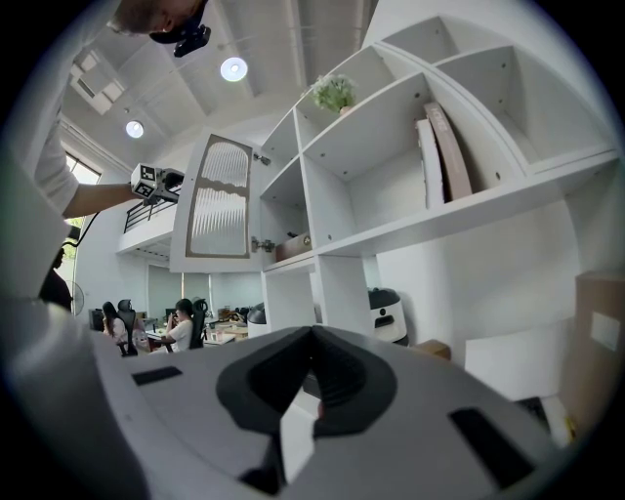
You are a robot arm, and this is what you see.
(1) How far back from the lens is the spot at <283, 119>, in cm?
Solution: Approximately 51.2 centimetres.
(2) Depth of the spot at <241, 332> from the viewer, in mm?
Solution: 3281 millimetres.
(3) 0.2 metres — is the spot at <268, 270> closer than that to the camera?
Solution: No
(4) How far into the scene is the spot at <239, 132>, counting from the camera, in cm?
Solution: It's 263.2 centimetres away.
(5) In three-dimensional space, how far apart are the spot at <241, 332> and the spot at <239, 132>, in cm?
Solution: Roughly 488.1 centimetres.
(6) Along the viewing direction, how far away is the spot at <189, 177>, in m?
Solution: That's 0.392 metres.
